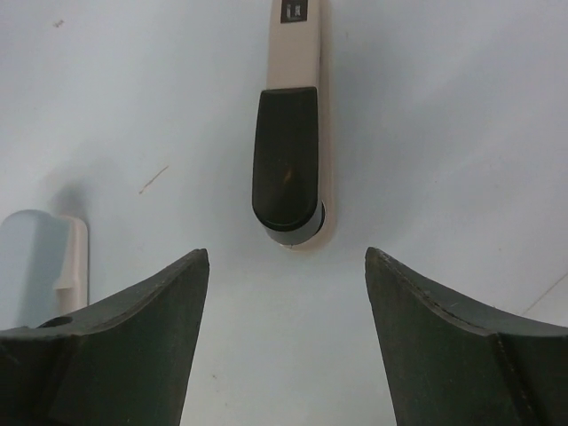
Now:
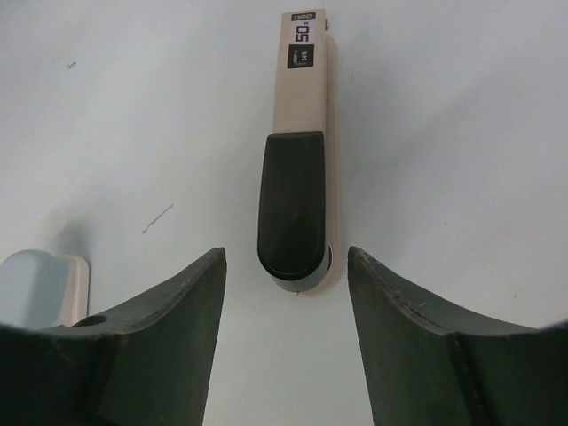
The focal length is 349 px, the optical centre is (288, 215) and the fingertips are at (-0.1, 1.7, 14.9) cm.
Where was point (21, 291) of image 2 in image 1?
[23, 250]
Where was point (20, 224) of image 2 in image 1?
[17, 187]
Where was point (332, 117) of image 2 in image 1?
[326, 74]
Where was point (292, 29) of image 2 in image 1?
out of view
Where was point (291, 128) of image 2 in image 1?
[285, 83]
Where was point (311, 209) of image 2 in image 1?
[303, 163]
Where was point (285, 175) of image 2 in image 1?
[278, 130]
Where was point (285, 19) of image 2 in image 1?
out of view
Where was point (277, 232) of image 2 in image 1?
[270, 186]
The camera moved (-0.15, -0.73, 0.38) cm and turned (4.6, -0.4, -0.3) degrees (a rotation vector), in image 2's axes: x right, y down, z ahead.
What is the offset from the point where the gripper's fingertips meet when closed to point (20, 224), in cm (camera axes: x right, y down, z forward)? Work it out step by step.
Match in image 1: (17, 187)
Lens distortion: small, but the point shifts too little to triangulate reliably
Depth ≈ 23.4 cm
Right of the camera ≈ -18.2 cm
Down from the camera ≈ 0.7 cm
Offset = (right, down, depth) - fingertips = (-18.2, 0.7, 23.4) - (-0.1, 1.7, 14.9) = (-18.1, -1.0, 8.5) cm
Between the fingers? no
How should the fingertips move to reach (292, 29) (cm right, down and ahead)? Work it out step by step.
Match in image 1: out of view, so can't triangulate
Depth ≈ 18.1 cm
Right of the camera = (x - centre x) × depth / focal length = (292 - 288) × 18.1 / 349 = 0.2 cm
Down from the camera = (y - centre y) × depth / focal length = (29 - 215) × 18.1 / 349 = -9.6 cm
Offset = (right, down, depth) - fingertips = (0.2, -9.6, 18.1) - (-0.1, 1.7, 14.9) = (0.3, -11.3, 3.2) cm
Between the fingers? no
